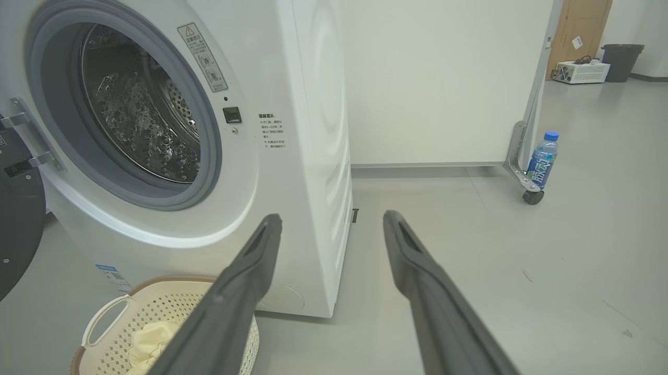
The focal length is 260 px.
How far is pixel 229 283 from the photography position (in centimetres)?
7.3

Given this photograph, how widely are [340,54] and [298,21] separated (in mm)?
278

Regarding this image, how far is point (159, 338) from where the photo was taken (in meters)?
0.487

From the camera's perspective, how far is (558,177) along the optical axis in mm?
943

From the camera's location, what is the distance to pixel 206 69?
316mm

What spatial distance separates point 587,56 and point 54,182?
3.370 m

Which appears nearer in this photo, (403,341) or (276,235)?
(276,235)

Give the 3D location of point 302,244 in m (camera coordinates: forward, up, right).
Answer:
(0.431, -0.096, -0.050)

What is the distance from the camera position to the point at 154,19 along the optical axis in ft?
0.966

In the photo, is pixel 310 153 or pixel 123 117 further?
pixel 123 117

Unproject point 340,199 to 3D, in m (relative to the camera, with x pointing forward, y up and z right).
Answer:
(0.612, -0.031, 0.017)

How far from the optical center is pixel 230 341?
6.2cm

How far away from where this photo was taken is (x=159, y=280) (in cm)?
53.7

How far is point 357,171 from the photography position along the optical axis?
113.7cm

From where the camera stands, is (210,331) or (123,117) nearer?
(210,331)

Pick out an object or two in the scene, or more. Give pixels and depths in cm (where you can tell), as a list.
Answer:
- white partition [443, 78]: 83.0 cm
- blue-labelled water bottle [541, 159]
- basket [167, 302]: 54.9 cm

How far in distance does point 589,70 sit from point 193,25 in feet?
9.515

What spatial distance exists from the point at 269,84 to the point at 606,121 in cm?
188.9
